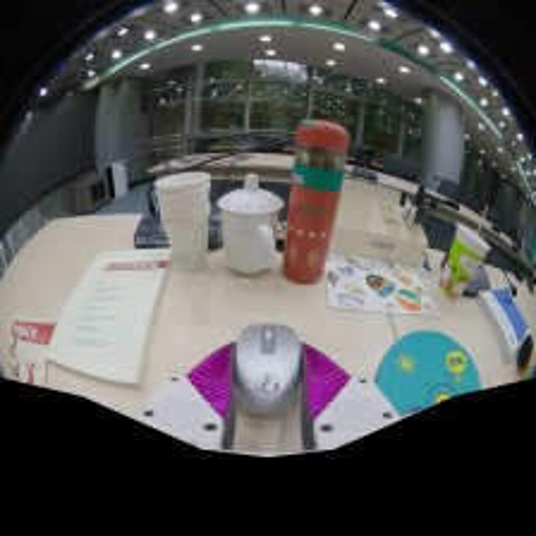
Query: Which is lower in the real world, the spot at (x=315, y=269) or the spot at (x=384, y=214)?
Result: the spot at (x=315, y=269)
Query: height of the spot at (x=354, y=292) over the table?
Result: 0 mm
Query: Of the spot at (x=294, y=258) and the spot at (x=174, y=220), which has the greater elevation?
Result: the spot at (x=174, y=220)
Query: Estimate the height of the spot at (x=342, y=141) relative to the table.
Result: 205 mm
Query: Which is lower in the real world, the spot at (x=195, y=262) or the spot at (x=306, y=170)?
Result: the spot at (x=195, y=262)
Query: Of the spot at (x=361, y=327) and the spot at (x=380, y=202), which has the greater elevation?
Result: the spot at (x=380, y=202)
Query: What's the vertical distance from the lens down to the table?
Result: 199 mm
